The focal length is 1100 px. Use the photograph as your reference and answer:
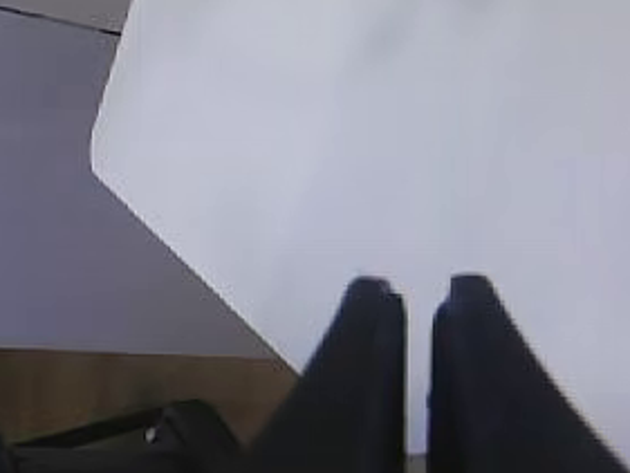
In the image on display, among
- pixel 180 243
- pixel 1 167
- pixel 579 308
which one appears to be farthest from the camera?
pixel 1 167

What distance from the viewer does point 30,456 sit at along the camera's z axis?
0.528m

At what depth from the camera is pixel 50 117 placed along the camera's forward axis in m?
1.372

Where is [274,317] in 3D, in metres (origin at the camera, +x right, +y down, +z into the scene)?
(-0.020, 0.041, 0.581)

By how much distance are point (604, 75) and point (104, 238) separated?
114.0 cm

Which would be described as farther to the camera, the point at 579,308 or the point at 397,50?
the point at 397,50

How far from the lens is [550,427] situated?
8.8cm

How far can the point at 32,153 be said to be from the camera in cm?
138.1

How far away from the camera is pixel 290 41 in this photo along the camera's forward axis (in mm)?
599

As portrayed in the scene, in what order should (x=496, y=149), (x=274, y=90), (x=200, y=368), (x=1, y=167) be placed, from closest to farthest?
(x=496, y=149) < (x=274, y=90) < (x=1, y=167) < (x=200, y=368)

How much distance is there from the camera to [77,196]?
1431mm

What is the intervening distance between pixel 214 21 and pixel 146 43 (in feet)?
0.336

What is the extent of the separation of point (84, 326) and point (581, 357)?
1.179 metres

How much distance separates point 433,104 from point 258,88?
165 millimetres

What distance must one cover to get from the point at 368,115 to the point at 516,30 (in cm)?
10.7

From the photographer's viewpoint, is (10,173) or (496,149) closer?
(496,149)

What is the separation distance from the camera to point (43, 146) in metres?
1.384

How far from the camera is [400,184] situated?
500mm

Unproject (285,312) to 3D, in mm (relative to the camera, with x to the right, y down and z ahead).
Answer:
(-14, 38, 571)

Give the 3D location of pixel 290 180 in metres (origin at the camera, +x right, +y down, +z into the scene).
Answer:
(-0.013, -0.029, 0.583)

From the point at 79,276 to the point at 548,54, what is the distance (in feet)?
3.702

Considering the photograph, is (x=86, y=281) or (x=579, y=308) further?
(x=86, y=281)

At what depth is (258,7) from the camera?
0.634 meters
